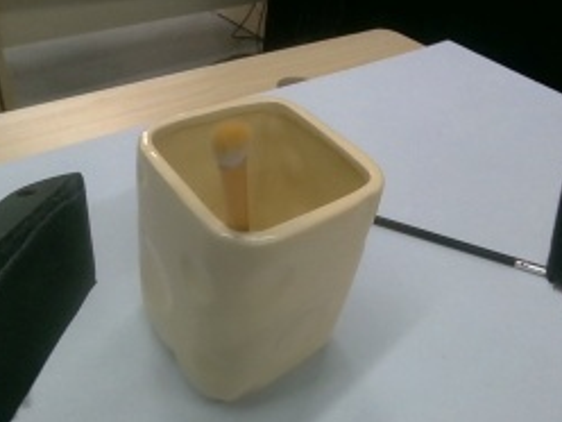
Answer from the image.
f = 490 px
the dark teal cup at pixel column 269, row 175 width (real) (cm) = not in view
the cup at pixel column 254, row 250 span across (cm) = 9.9
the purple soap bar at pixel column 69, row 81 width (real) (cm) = not in this picture
